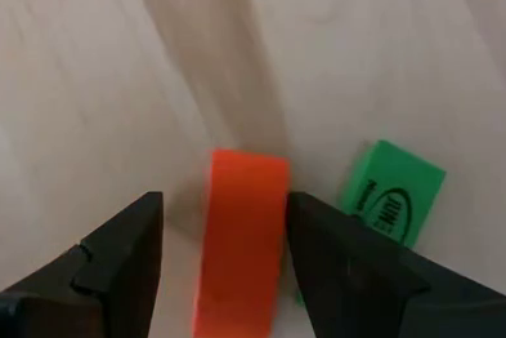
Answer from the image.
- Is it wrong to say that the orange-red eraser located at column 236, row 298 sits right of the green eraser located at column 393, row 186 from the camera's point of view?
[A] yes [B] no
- [A] yes
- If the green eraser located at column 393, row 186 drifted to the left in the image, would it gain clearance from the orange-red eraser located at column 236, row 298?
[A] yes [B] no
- [B] no
